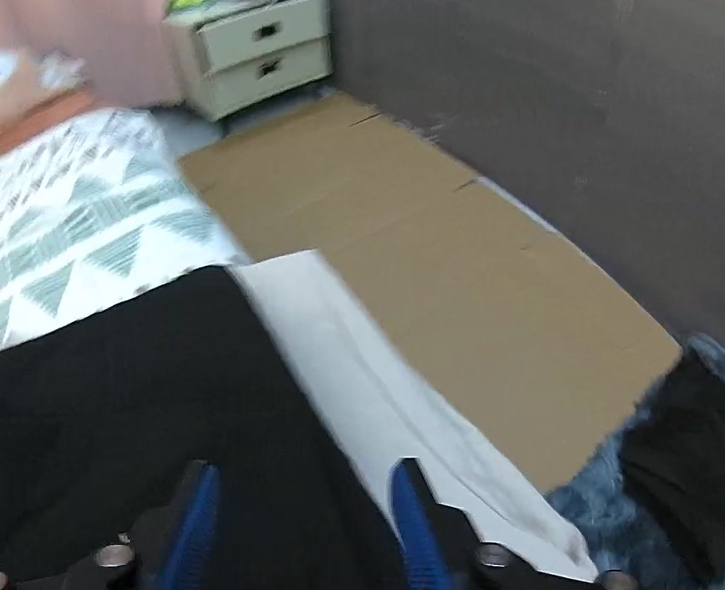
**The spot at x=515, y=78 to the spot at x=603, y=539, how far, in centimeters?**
My estimate is 91.5 cm.

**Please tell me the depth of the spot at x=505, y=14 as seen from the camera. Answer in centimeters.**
77.7 cm, roughly.

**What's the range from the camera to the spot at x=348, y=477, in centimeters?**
About 19.6 cm.

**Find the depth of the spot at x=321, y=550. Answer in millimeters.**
The camera is 173 mm from the spot at x=321, y=550.

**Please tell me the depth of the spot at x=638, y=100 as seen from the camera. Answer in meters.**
Around 0.649 m.

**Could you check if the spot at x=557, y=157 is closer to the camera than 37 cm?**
No

